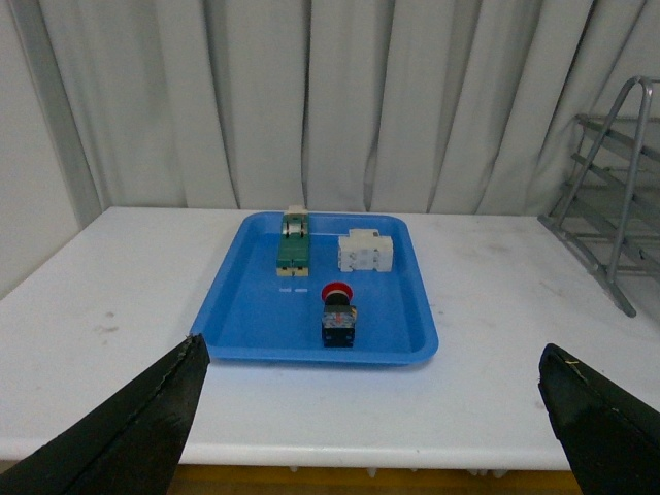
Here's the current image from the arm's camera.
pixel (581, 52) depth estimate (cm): 60
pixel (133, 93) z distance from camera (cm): 64
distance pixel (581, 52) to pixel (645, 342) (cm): 42
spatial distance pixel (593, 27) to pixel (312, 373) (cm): 62
